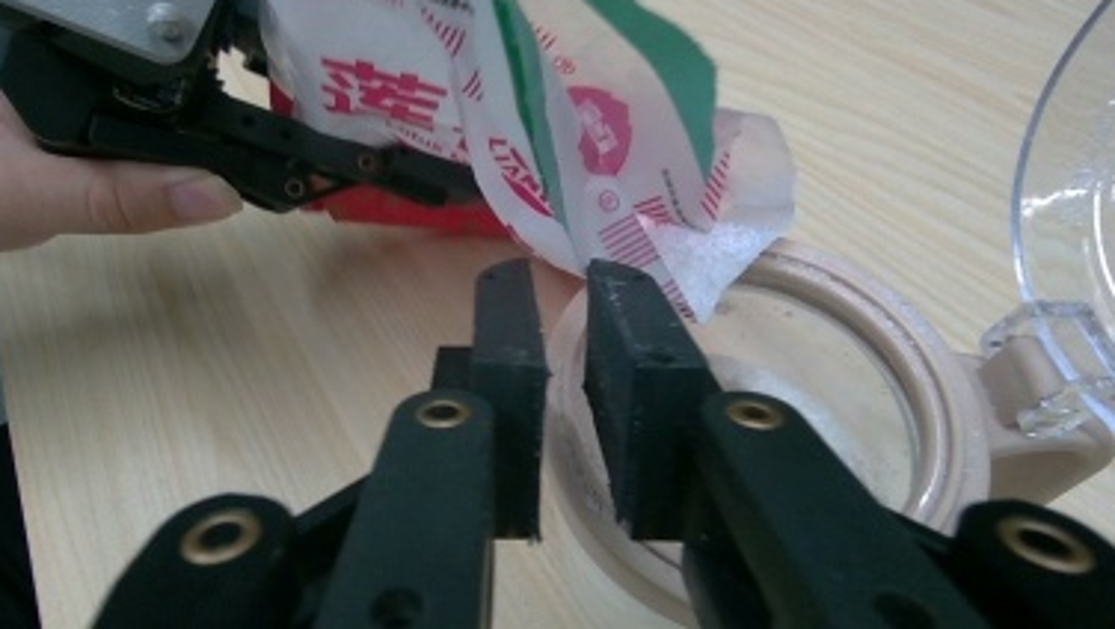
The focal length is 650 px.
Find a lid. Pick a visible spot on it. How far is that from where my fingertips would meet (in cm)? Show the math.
Where the fingertips would meet: at (554, 310), depth ≈ 11.2 cm
Lid: at (1074, 197), depth ≈ 10.6 cm
Forward = object depth − fingertip depth = 10.6 − 11.2 = -0.6 cm
Right of the fingertips ≈ 8.6 cm
Down from the fingertips ≈ -1.9 cm
Straight-line distance = √(forward² + right² + down²) = √((-0.6)² + 8.6² + (-1.9)²) = 8.8 cm
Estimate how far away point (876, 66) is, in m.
0.31
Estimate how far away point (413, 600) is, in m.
0.05
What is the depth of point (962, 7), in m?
0.33
